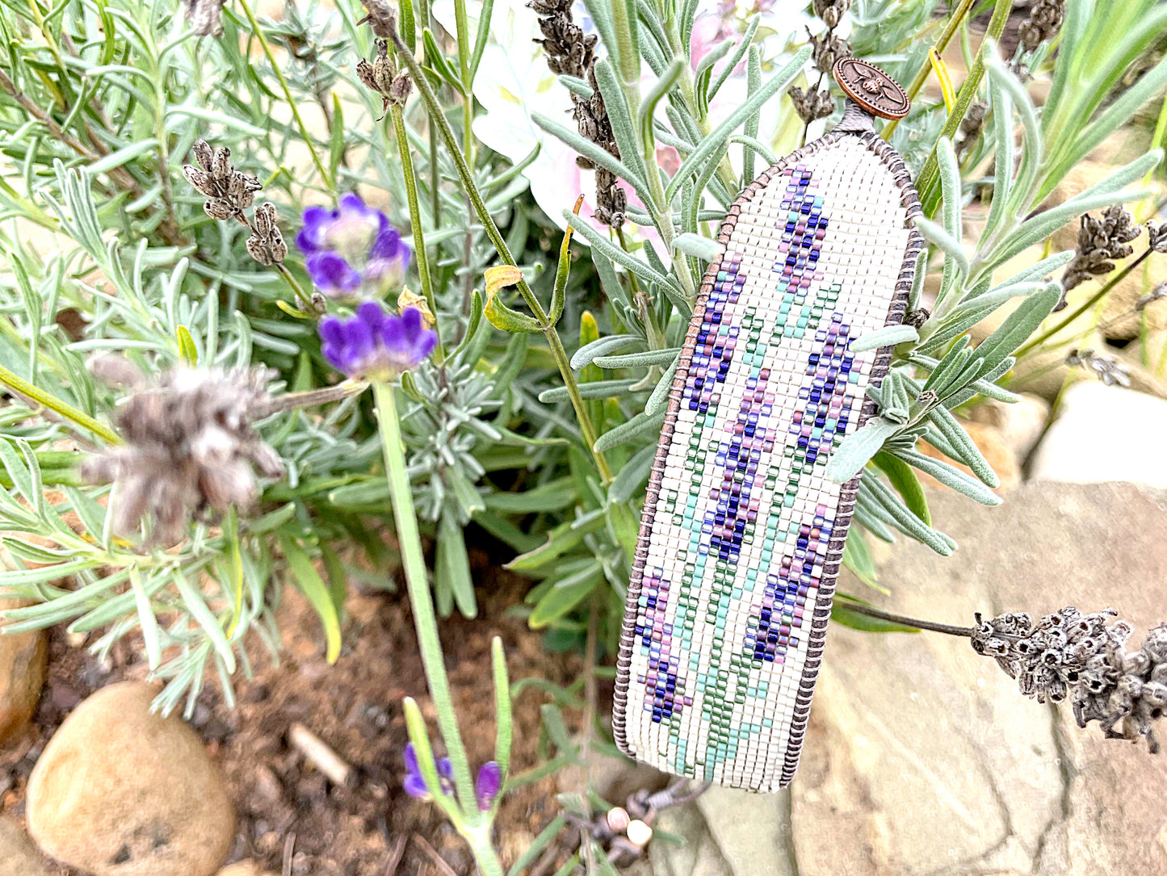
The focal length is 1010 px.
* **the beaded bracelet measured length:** 0.124 m
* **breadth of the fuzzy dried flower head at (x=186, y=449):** 0.023 m
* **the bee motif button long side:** 0.015 m
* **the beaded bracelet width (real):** 0.033 m
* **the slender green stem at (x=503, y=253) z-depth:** 0.171 m
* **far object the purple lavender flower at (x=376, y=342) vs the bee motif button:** the bee motif button
